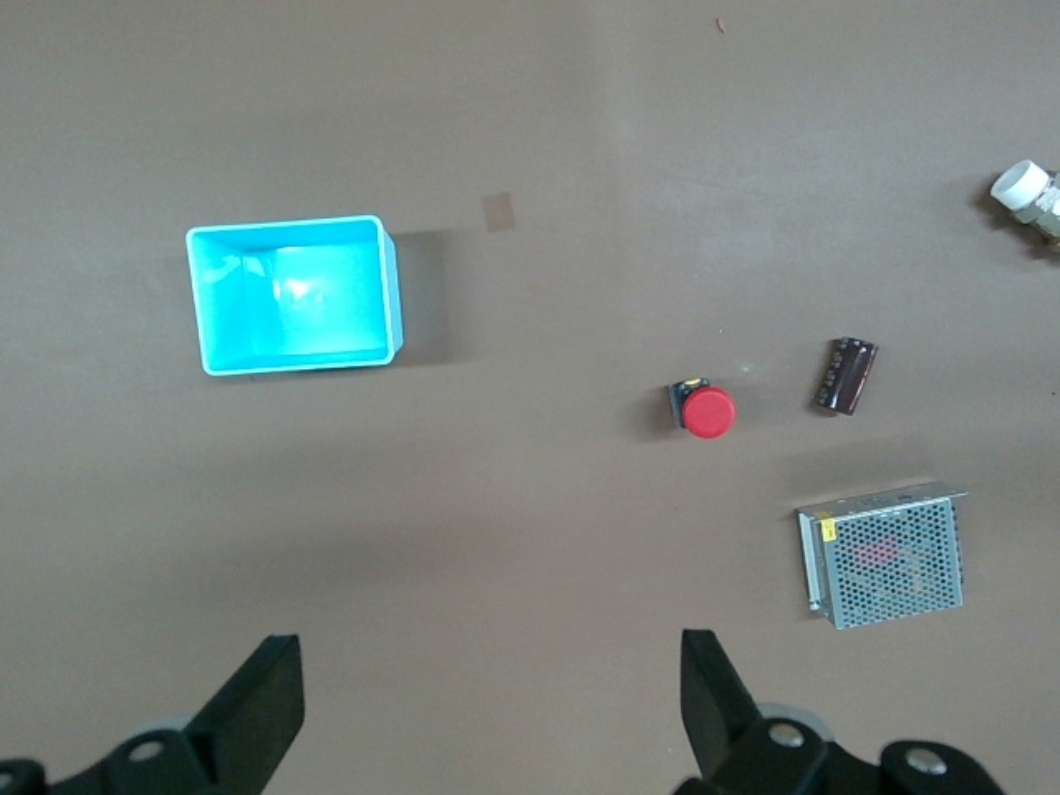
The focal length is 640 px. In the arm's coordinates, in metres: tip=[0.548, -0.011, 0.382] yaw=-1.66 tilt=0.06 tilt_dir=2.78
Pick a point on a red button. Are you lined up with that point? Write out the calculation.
Red button: pixel (708, 413)
Going straight down, the gripper lands at: (530, 412)
Gap right in the image ≈ 0.133 m
Gap up in the image ≈ 0.009 m
Image right, in the arm's axes = (cos(yaw), sin(yaw)) = (cos(-1.66), sin(-1.66)) = (-0.089, -0.996)
Image up, in the arm's axes = (-sin(yaw), cos(yaw)) = (0.996, -0.089)
Move = gap right × image right + gap up × image up = 0.133 × (-0.089, -0.996) + 0.009 × (0.996, -0.089) = (-0.003, -0.133) m
Goal = tip + move = (0.548, -0.011) + (-0.003, -0.133) = (0.545, -0.144) m
Length of the move = √((-0.003)² + (-0.133)²) = 0.133 m
Lined up (within 0.02 m)? 0.133 ≥ 0.02, so no
